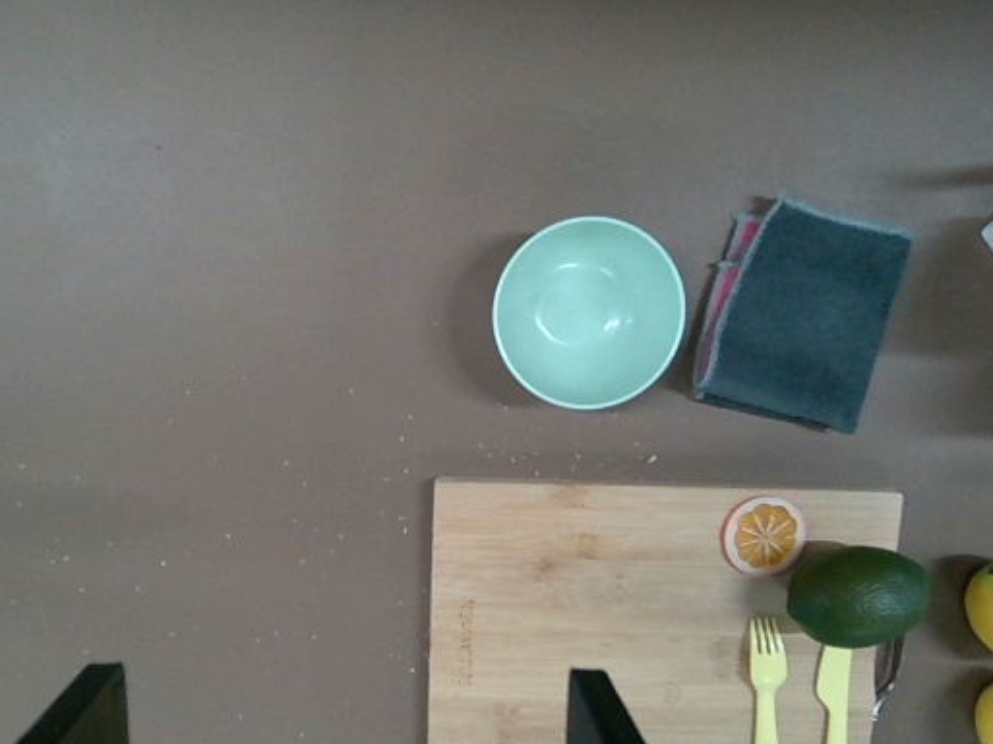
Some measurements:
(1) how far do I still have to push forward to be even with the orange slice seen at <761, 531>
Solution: around 35.0 centimeters
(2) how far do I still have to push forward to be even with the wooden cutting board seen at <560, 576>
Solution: around 35.9 centimeters
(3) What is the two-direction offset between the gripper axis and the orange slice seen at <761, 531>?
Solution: 26.4 centimeters right, then 6.4 centimeters down
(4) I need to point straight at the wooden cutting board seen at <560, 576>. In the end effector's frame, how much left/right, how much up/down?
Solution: 12.5 centimeters right, then 9.8 centimeters down
